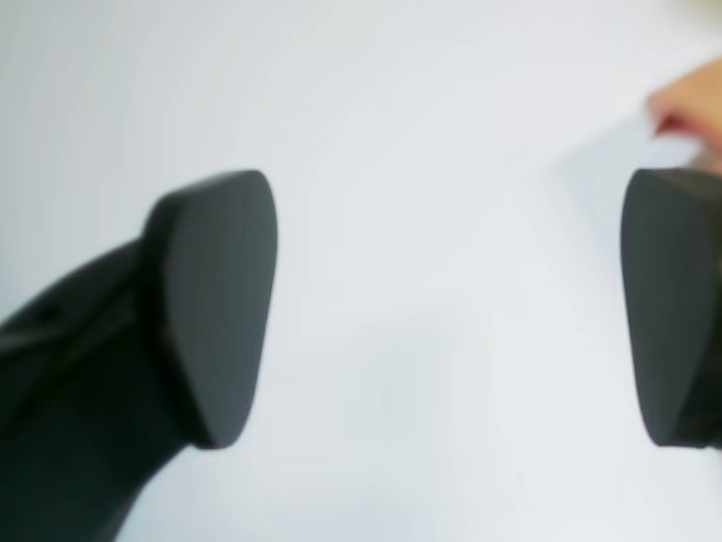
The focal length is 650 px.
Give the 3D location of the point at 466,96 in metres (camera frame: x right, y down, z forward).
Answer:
(0.035, -0.058, 0.209)

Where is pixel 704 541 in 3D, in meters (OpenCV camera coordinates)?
(0.103, 0.082, 0.183)

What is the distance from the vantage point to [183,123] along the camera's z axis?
27.9cm

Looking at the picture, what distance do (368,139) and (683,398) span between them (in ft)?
0.560

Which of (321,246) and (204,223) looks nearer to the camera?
(204,223)

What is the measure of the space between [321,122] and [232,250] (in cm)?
15.2

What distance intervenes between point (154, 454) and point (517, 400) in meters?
0.147

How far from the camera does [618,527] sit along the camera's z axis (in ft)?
0.646

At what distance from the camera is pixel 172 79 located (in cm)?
28.0

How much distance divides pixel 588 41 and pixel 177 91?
0.170 m

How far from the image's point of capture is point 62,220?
32.7 cm

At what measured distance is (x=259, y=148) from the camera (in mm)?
258

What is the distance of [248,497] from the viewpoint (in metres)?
0.285

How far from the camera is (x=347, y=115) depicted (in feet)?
0.770

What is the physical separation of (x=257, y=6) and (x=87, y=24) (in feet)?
0.315

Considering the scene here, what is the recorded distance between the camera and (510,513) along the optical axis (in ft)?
0.712

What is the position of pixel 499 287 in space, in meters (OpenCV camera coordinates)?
(0.046, 0.005, 0.210)

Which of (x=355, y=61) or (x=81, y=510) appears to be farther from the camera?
(x=355, y=61)

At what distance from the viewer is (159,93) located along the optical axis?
0.937 ft

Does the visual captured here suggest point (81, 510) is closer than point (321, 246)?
Yes

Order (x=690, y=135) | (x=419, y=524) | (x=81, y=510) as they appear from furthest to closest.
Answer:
(x=419, y=524)
(x=690, y=135)
(x=81, y=510)

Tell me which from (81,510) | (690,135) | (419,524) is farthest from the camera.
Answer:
(419,524)

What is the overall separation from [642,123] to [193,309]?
0.482 feet
